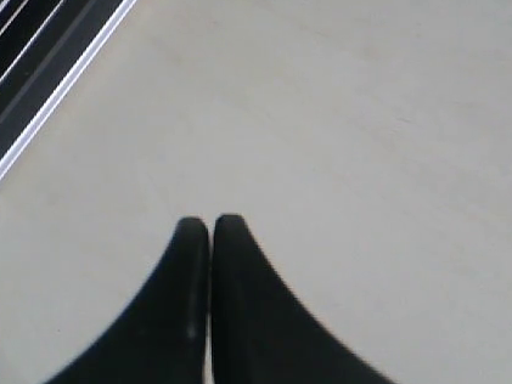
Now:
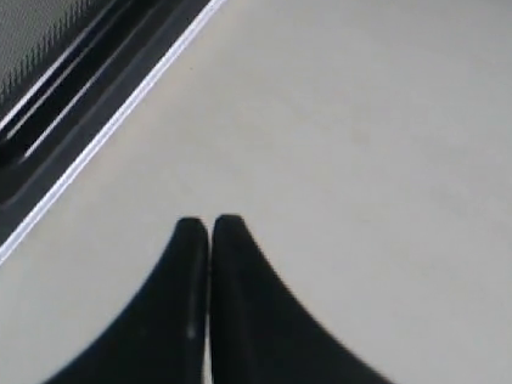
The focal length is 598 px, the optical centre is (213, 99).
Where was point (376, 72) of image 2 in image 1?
out of view
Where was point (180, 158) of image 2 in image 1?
[166, 87]
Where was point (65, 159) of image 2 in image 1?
[38, 93]
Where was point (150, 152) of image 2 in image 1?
[133, 81]
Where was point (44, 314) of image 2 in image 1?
[29, 256]
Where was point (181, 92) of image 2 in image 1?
[165, 14]
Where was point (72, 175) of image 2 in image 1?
[49, 109]
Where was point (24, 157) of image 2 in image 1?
out of view
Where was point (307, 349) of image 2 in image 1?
on the gripper
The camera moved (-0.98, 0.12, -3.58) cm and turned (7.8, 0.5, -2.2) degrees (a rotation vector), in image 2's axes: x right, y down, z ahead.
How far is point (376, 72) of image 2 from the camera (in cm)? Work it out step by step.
Same point in image 1: out of view, so can't triangulate
Estimated depth ~ 36.1 cm
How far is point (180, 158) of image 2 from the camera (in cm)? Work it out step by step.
Same point in image 1: (166, 87)
Lens distortion: small
Without the rotation = (166, 87) rotated by (-7.8, -0.5, 2.2) degrees = (159, 167)
Disparity in x = 159 - 180 = -21 px
Pixels from centre = 159 - 213 = -54 px
Depth = (focal length * move right - pixels from centre * move ahead) / disparity = (598 * (-0.98) - (-54) * (-3.58)) / (-21) = (-586.04 - 193.32) / (-21) = -779.36 / (-21) = 37.1 cm
